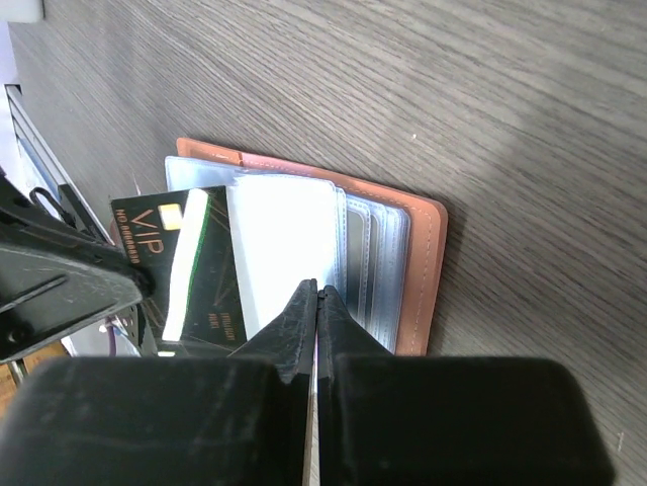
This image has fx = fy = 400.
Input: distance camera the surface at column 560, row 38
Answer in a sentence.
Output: The surface at column 560, row 38 sits 3 in from the camera.
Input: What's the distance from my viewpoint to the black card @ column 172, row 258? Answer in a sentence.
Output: The distance from the camera to the black card @ column 172, row 258 is 7 in.
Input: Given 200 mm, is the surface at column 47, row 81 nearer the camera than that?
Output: No
